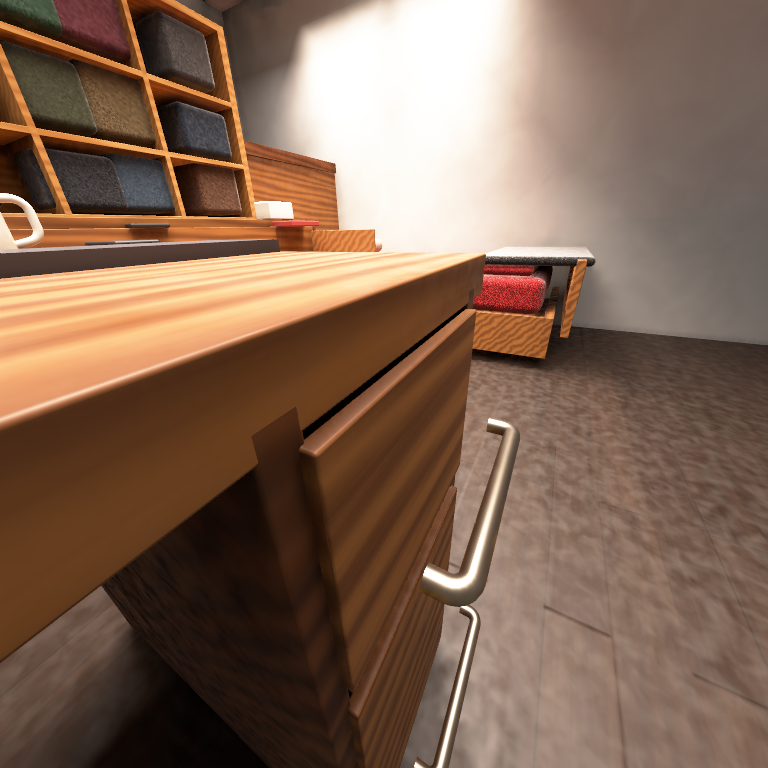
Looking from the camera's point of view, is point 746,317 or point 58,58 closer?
point 58,58

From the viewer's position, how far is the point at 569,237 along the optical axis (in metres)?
2.402

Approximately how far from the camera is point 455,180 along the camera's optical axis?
102.80 inches

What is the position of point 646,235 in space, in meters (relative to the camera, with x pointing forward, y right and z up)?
(2.191, 1.870, 1.058)

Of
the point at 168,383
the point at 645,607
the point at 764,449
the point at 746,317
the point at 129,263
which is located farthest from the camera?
the point at 746,317

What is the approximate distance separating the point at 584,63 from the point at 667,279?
5.063ft

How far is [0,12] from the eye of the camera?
1.107 m

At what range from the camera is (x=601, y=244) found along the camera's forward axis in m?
2.328

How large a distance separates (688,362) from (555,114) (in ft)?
6.251

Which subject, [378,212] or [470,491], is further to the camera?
[378,212]

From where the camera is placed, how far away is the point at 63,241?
0.981 meters

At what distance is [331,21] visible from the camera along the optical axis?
2570 mm

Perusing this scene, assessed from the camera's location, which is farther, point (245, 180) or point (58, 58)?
point (245, 180)

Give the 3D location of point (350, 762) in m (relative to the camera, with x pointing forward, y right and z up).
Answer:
(0.267, -0.029, -0.328)

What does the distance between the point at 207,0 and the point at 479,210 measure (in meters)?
3.173

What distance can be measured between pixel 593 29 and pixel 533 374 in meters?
2.210

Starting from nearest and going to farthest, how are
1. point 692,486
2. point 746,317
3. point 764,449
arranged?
point 692,486 → point 764,449 → point 746,317

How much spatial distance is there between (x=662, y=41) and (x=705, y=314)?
1.711m

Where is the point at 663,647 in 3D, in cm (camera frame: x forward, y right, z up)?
(63.5, 57.8, -54.5)

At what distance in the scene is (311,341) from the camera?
117 mm

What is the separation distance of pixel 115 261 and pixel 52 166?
1.659 metres

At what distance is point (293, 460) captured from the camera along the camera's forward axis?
121 millimetres

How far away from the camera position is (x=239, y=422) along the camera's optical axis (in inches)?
3.74
